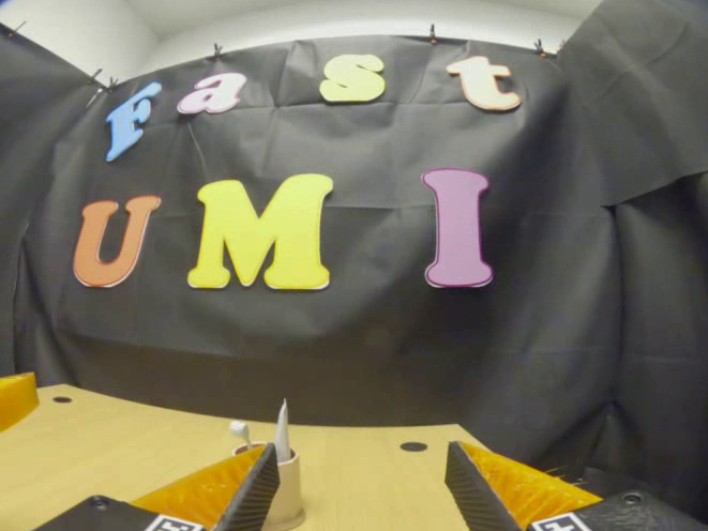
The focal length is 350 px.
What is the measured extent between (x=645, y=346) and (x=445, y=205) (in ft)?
1.960

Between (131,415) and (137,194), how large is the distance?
711 mm

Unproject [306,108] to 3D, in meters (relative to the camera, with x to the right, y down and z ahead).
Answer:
(-0.137, -0.519, 0.895)

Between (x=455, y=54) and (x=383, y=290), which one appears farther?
(x=455, y=54)

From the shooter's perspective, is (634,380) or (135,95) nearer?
(634,380)

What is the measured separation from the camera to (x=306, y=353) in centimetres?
72.3

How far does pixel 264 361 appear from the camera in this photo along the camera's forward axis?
0.727 meters

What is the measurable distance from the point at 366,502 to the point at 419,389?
1.194 ft

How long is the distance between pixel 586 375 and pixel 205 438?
86.2 cm

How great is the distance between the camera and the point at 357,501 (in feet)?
1.214

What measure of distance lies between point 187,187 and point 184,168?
0.081 m

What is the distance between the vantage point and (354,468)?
1.592 ft

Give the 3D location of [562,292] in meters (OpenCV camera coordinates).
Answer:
(0.477, 0.060, 0.680)

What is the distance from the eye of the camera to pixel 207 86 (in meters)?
0.962

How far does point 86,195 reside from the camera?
0.894 m

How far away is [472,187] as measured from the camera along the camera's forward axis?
737 millimetres

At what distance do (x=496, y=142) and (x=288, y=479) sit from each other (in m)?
0.886

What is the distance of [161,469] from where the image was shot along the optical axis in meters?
0.401

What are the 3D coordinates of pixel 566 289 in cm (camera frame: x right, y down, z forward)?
(48.6, 5.2, 67.9)

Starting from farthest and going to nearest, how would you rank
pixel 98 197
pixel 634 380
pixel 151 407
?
pixel 98 197, pixel 151 407, pixel 634 380

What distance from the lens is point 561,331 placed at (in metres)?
0.661

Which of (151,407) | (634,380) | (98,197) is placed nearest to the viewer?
(634,380)
